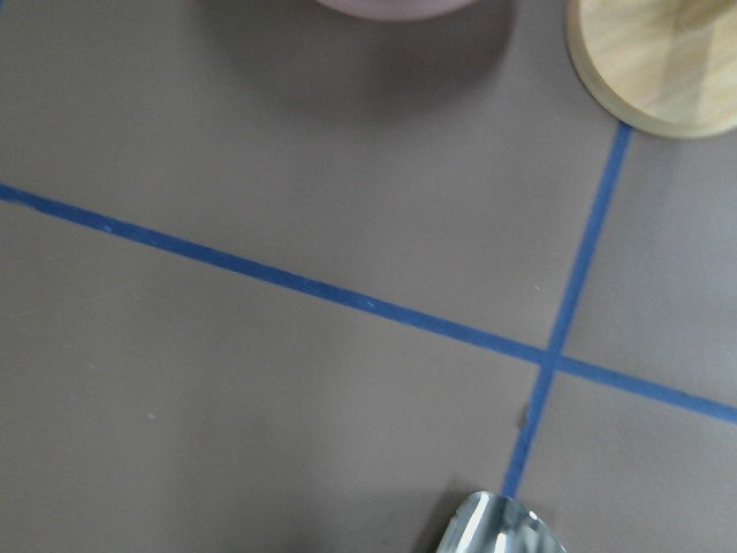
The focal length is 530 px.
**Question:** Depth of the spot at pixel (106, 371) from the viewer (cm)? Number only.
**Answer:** 32.6

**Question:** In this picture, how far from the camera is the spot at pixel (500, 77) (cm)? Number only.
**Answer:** 33.6

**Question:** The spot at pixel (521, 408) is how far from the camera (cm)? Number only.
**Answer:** 33.0

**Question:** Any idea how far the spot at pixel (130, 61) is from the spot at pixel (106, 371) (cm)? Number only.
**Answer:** 19.3

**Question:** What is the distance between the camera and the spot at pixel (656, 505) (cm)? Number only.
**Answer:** 33.0

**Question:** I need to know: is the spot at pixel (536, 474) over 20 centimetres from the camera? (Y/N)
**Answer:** Y

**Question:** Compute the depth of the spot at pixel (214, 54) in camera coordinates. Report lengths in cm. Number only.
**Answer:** 33.3

